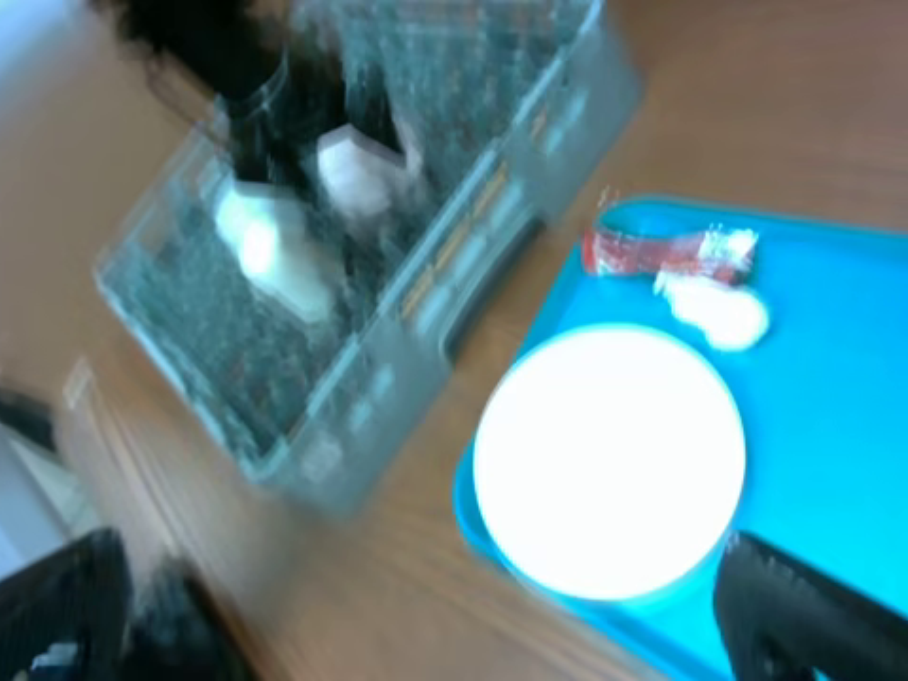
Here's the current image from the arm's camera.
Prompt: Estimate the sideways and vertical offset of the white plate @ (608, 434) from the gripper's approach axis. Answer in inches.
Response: right: 5.2 and down: 6.8

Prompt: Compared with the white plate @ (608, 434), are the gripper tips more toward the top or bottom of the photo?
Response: bottom

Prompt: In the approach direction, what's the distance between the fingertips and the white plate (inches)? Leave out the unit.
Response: 11.8

